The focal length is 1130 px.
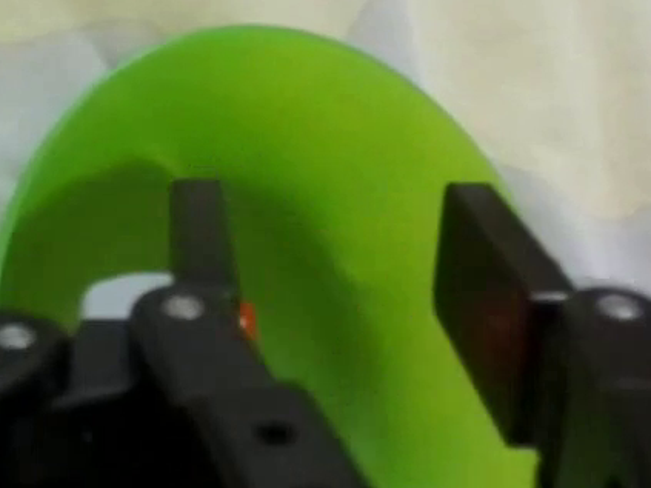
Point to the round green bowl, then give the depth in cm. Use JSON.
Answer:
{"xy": [270, 100], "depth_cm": 22.0}

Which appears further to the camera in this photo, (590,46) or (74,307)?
(590,46)

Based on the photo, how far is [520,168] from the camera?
0.29m

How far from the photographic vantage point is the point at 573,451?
0.13 meters

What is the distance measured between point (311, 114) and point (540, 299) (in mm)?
93

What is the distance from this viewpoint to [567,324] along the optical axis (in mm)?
134

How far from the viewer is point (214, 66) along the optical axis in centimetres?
20.7

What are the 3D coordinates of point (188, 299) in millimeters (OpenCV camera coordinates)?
(-15, 6, 127)

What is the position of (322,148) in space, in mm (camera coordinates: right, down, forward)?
(-1, -19, 232)

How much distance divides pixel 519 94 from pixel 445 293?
135 mm

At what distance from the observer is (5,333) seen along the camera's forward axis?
116mm

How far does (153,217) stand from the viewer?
22.7 centimetres

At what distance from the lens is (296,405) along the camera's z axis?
0.339 ft

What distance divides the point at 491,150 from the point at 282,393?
0.19 m

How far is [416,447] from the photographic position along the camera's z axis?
24.3 centimetres

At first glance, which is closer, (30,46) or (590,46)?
(30,46)

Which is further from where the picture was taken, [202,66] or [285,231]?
[285,231]

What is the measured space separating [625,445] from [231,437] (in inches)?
1.33
